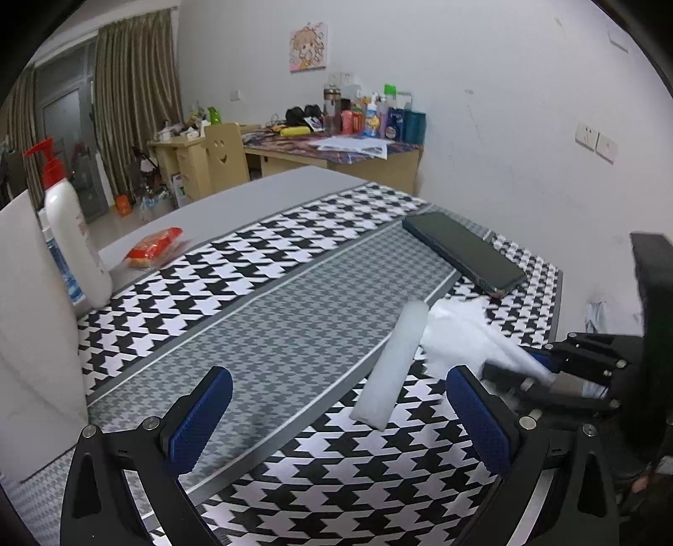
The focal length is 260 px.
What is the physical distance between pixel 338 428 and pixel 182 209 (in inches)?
15.71

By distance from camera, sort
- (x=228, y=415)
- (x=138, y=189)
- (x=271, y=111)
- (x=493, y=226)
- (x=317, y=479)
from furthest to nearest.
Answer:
(x=138, y=189)
(x=271, y=111)
(x=493, y=226)
(x=228, y=415)
(x=317, y=479)

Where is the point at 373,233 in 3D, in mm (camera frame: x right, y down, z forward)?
(41, -71, 299)

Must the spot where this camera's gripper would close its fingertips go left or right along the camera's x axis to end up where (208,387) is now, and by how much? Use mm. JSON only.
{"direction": "left", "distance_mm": 49}

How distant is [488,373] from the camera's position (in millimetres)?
141

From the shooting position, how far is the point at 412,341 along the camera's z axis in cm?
17.1

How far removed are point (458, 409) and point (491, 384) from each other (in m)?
0.06

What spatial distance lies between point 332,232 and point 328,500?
0.869 feet

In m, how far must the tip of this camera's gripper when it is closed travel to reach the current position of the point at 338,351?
0.05

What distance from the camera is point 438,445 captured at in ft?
0.41

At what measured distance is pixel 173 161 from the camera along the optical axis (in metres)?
1.74

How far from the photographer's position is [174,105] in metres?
2.09

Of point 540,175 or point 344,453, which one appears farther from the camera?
point 540,175

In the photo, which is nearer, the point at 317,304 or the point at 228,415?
the point at 228,415

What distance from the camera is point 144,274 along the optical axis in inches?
9.16

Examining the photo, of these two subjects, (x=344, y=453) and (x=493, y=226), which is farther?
(x=493, y=226)

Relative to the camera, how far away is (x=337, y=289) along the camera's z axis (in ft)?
0.73

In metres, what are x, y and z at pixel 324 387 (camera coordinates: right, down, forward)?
(-0.009, 0.059, 0.155)

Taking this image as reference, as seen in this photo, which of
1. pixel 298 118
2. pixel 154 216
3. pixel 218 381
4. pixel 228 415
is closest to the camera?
pixel 218 381

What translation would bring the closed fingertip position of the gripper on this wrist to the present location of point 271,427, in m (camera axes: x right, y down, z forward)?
(-0.039, 0.044, 0.003)

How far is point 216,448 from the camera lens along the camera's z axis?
119 mm

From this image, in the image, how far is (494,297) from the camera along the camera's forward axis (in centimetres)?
21.6

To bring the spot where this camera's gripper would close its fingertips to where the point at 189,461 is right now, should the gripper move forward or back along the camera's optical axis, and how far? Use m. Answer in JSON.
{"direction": "back", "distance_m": 0.069}

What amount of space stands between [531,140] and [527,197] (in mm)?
216

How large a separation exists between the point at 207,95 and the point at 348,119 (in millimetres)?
1946

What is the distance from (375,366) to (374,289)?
0.08 metres

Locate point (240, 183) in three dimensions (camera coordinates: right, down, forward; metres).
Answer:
(-0.385, -0.432, 0.907)
